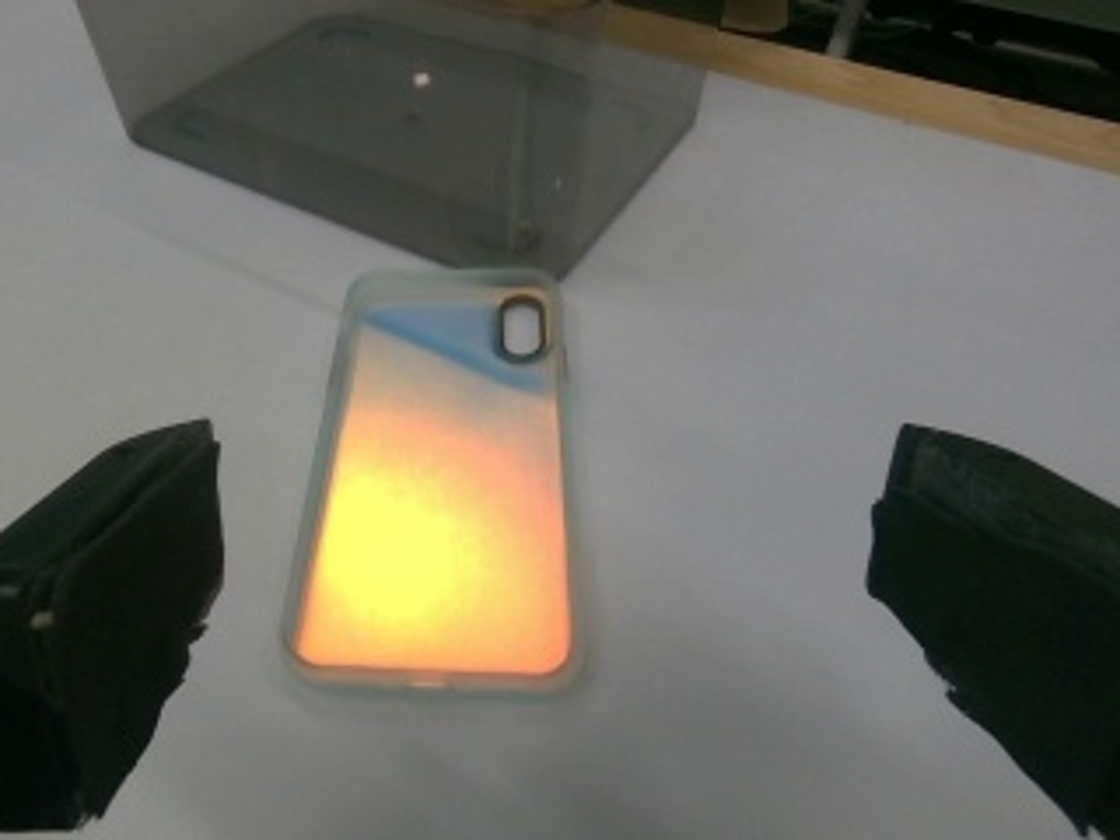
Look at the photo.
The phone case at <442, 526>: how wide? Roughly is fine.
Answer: 0.07 meters
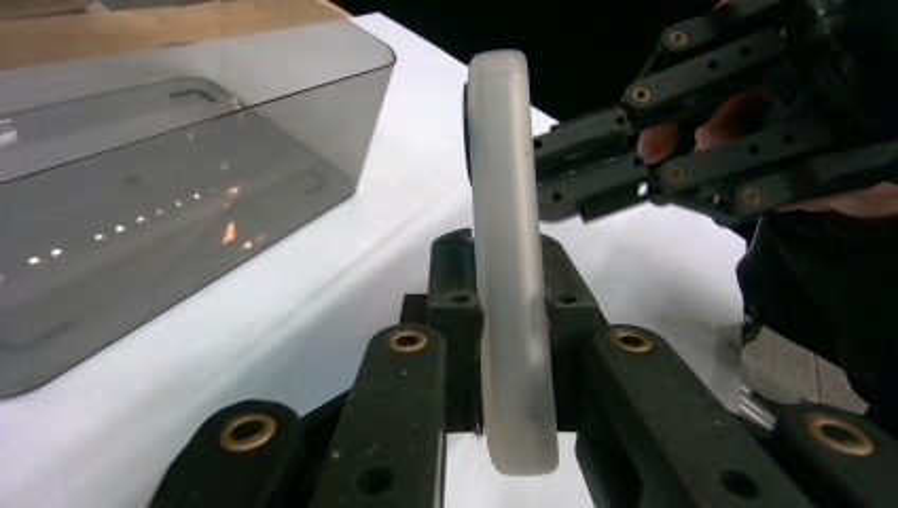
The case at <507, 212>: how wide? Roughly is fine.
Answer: 0.01 meters
